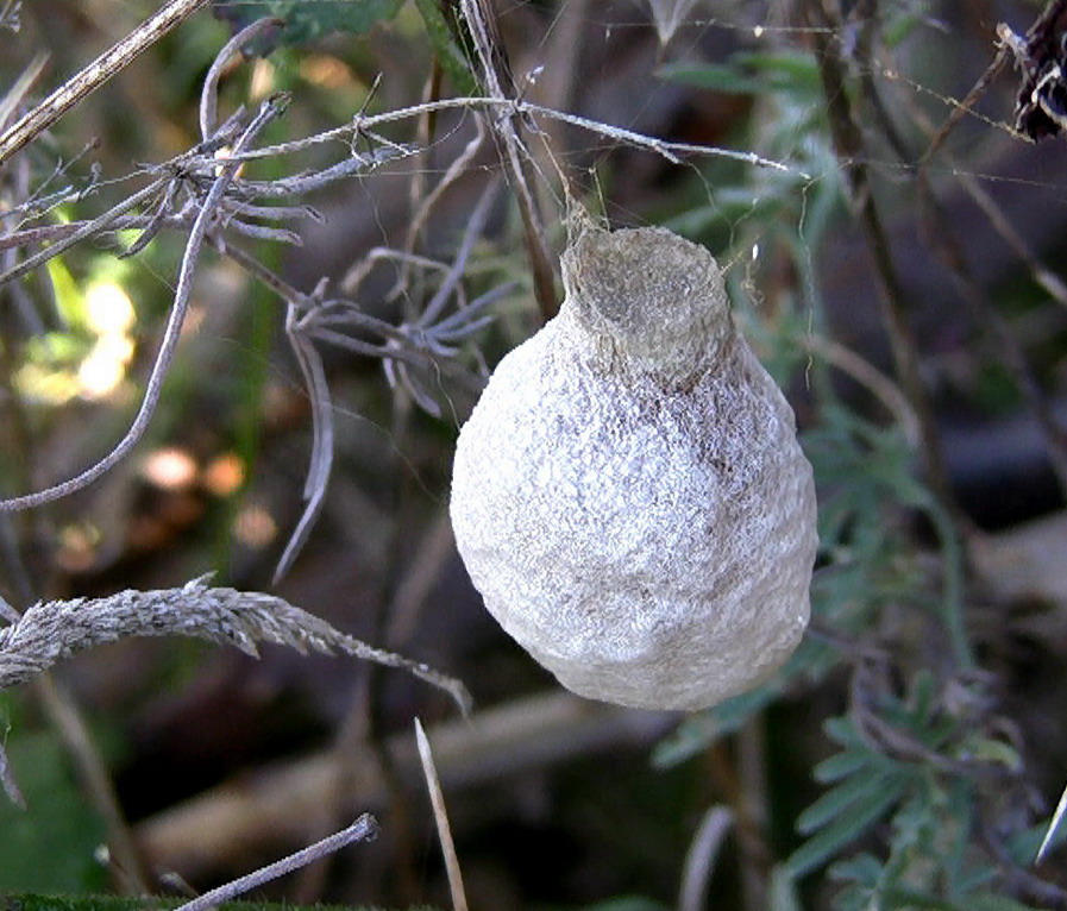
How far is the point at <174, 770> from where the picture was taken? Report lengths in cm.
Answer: 14.2 centimeters, roughly.
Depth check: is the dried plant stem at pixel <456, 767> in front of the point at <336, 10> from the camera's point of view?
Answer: No
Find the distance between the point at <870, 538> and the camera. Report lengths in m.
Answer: Its depth is about 0.117 meters.
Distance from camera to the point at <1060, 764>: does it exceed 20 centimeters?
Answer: No
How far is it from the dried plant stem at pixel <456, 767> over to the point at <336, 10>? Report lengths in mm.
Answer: Estimated: 63 millimeters.
